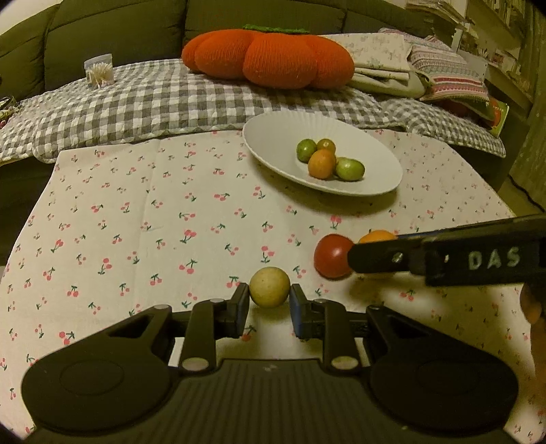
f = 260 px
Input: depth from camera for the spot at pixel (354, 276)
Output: 21.6 cm
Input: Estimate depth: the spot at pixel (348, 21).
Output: 70.6 cm
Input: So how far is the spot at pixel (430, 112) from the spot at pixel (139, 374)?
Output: 74.1 cm
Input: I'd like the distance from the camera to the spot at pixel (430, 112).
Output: 52.1 cm
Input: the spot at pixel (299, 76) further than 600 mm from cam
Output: no
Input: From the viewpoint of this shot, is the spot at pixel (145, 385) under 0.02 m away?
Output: no
